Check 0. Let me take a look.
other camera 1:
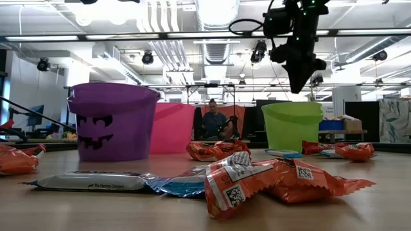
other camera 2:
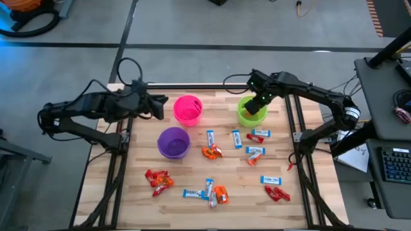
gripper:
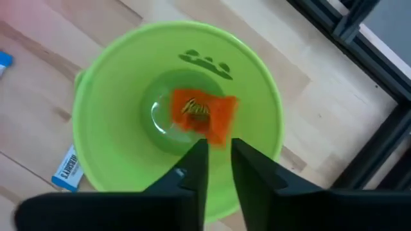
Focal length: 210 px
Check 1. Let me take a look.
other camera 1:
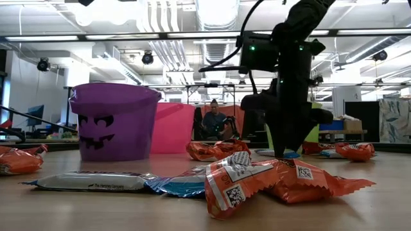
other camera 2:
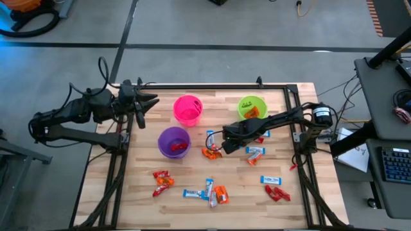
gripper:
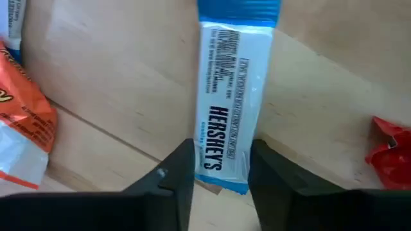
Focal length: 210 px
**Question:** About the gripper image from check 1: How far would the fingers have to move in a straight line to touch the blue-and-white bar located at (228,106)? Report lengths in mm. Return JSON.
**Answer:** {"result_mm": 30}

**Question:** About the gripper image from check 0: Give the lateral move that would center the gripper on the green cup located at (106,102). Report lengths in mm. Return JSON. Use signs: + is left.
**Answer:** {"left_mm": 88}

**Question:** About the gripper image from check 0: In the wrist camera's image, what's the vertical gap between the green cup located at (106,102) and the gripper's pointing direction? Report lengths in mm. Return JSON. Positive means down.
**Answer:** {"down_mm": -6}

